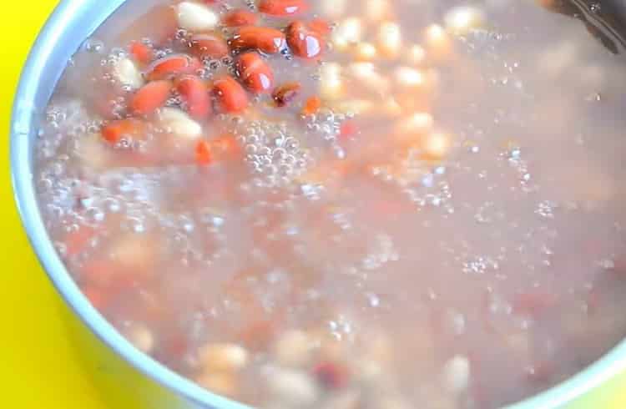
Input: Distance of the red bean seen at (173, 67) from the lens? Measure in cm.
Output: roughly 44.5 centimeters
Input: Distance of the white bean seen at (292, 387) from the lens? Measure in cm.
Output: roughly 38.5 centimeters
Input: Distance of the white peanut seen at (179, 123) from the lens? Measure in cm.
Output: roughly 43.1 centimeters
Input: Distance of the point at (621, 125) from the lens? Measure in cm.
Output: roughly 44.4 centimeters
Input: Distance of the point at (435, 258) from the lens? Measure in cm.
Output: roughly 40.9 centimeters
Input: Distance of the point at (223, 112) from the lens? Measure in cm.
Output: roughly 43.7 centimeters
